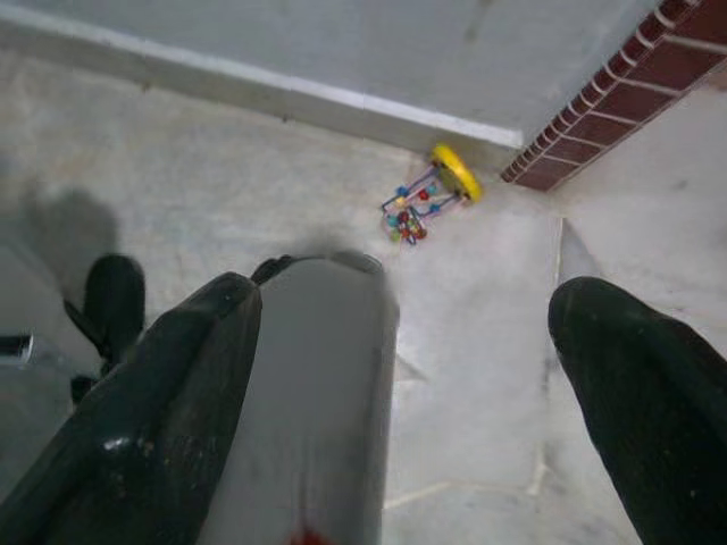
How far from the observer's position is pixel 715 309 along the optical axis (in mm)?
618

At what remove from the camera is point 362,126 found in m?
0.584

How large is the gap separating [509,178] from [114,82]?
1.785ft

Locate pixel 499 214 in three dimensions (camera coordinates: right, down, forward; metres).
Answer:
(0.181, -0.070, 0.611)

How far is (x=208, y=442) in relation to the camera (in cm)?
7.3

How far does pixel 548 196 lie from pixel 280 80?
376 millimetres

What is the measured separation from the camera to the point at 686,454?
0.062 meters

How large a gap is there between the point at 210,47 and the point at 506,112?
333mm

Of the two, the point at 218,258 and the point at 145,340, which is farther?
the point at 218,258

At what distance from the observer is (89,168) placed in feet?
1.992

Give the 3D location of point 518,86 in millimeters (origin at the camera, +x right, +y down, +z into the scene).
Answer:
(151, -175, 444)

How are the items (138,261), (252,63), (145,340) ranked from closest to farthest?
(145,340), (252,63), (138,261)

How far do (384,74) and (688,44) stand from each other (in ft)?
0.870

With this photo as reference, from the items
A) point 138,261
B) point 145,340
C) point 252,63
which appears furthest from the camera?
point 138,261

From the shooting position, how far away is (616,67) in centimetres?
36.0

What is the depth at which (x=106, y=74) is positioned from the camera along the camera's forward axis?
2.019 ft

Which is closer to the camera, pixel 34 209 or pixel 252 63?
pixel 252 63

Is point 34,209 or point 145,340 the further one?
point 34,209

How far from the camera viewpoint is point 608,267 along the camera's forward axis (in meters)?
0.616

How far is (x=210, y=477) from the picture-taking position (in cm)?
7.6

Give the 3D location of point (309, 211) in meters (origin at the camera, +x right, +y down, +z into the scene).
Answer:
(-0.071, -0.073, 0.606)

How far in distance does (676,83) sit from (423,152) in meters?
0.305

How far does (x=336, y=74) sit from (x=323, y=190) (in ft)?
0.508
